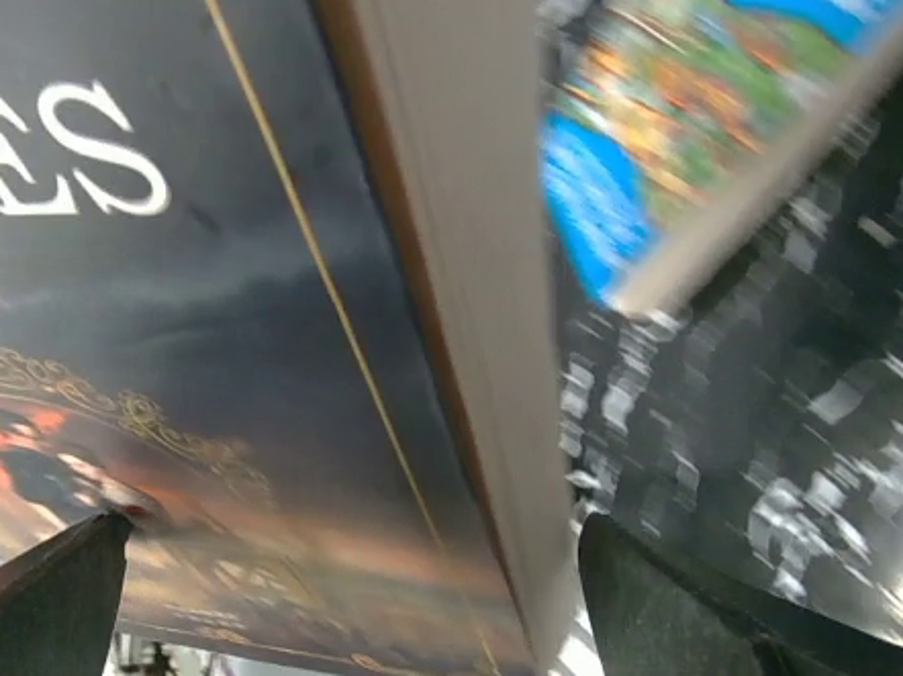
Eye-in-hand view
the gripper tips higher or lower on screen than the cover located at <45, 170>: lower
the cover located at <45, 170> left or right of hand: left
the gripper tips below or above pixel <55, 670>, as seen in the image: above
